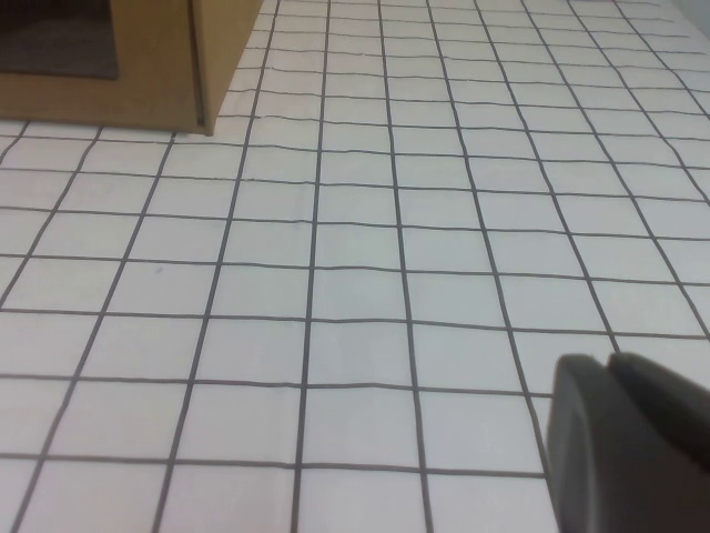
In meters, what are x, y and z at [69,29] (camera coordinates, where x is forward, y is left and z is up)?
(0.399, 0.163, 0.144)

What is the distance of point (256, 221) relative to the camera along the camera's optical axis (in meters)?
0.377

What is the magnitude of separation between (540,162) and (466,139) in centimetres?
5.3

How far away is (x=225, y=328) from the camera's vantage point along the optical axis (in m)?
0.313

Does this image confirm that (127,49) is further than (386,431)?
Yes

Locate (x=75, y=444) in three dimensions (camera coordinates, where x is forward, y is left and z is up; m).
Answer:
(0.262, 0.105, -0.066)

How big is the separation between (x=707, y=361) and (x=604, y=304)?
52 mm

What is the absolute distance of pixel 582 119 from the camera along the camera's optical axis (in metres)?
0.495

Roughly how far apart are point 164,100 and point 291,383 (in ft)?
0.748

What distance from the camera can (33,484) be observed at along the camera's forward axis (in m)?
0.249

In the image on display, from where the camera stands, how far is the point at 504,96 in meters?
0.517

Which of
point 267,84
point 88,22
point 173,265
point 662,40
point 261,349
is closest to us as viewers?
point 261,349

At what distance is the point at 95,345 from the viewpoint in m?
0.301

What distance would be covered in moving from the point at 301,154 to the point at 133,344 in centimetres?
18.4

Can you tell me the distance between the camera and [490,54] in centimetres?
57.7

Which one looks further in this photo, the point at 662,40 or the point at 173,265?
the point at 662,40

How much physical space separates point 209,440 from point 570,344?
0.562 feet

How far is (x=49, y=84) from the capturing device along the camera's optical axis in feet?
1.390

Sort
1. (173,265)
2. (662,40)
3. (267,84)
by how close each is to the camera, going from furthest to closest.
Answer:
1. (662,40)
2. (267,84)
3. (173,265)

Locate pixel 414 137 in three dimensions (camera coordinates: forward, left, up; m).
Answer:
(0.461, -0.047, 0.094)

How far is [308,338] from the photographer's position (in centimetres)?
31.1

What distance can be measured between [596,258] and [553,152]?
0.113 m

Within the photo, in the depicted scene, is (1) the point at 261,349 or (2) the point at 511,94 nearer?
(1) the point at 261,349
